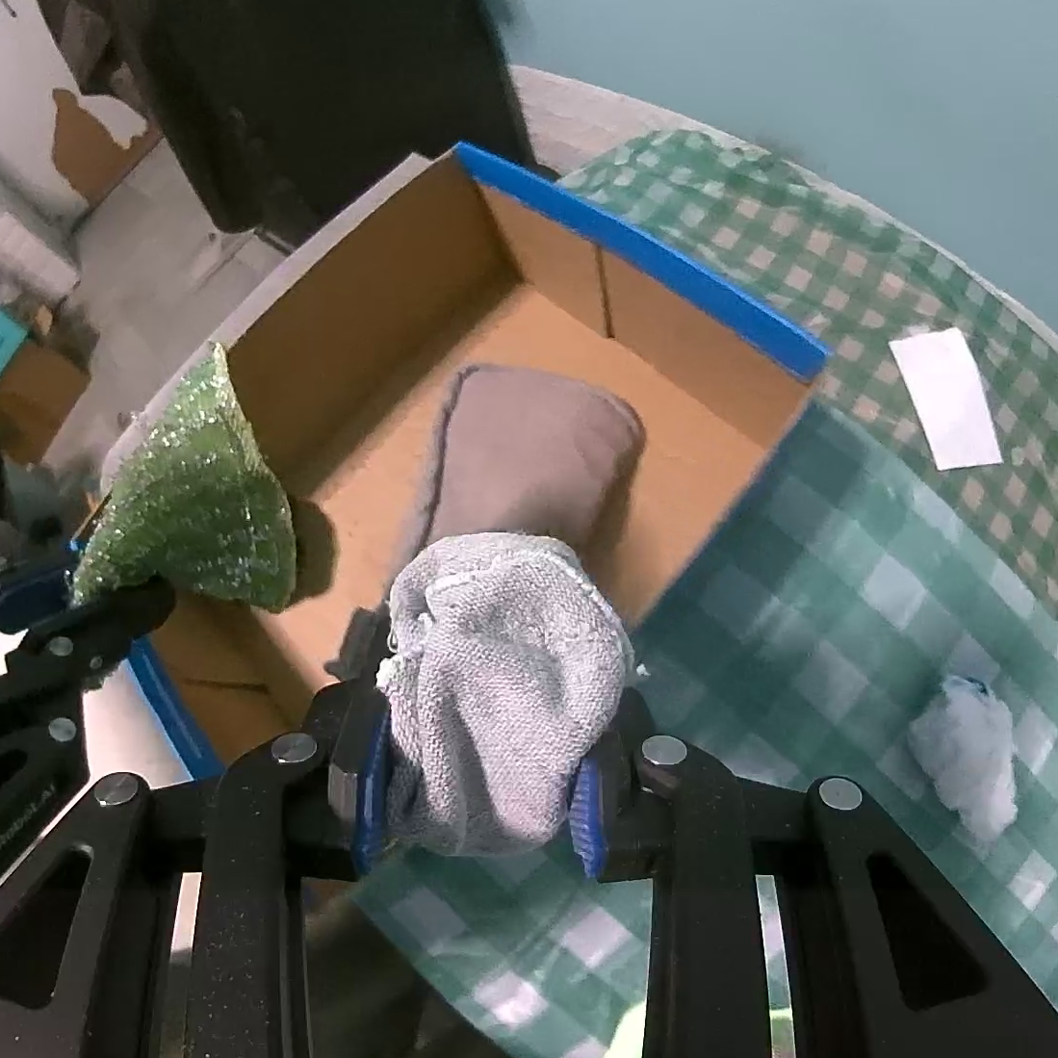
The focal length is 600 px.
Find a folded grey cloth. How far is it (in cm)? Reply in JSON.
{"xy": [534, 462], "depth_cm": 30.1}
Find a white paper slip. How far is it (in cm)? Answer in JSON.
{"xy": [945, 409], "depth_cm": 56.5}
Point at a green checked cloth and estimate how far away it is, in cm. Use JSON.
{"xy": [939, 558], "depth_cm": 25.5}
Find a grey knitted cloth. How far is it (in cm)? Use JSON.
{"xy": [505, 674], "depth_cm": 8.9}
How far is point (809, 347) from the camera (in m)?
0.202
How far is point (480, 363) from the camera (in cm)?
35.0
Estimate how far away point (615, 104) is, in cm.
84.2
